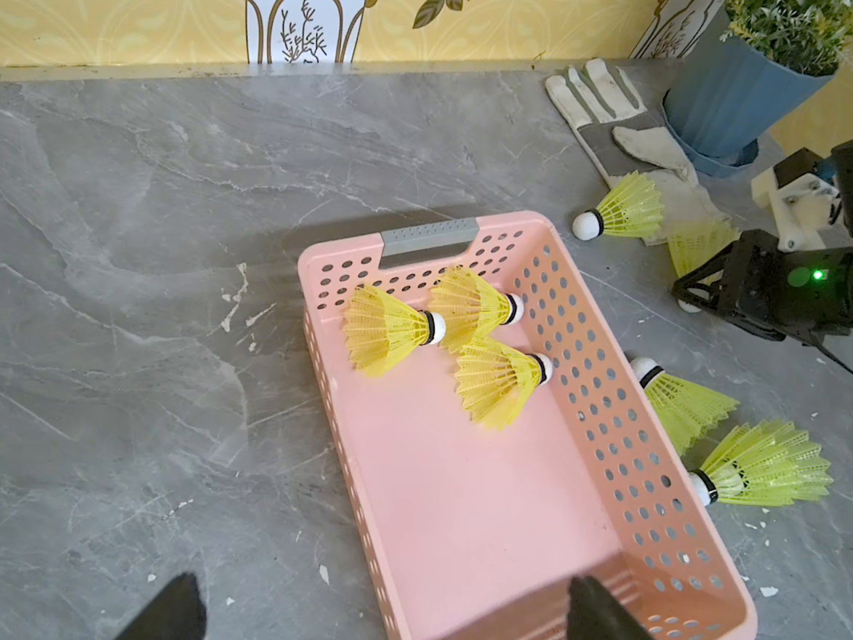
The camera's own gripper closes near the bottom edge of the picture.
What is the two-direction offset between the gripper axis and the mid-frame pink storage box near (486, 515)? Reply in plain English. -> To center the mid-frame pink storage box near (486, 515) on the tool axis, the gripper moves 3 inches to the right and 8 inches down.
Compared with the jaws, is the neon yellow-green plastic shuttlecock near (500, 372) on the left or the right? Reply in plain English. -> The side of the gripper that the neon yellow-green plastic shuttlecock near (500, 372) is on is the right.
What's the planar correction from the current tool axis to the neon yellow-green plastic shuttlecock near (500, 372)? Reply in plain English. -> The in-plane displacement from the gripper axis to the neon yellow-green plastic shuttlecock near (500, 372) amounts to 4 inches to the right and 4 inches down.
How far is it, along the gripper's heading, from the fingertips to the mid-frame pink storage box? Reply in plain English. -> Along the tool axis, the mid-frame pink storage box sits beyond the tool tip by 8 inches.
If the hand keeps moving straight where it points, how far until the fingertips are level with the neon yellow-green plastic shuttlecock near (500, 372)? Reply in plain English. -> Along the tool axis, the neon yellow-green plastic shuttlecock near (500, 372) sits beyond the tool tip by 10 inches.
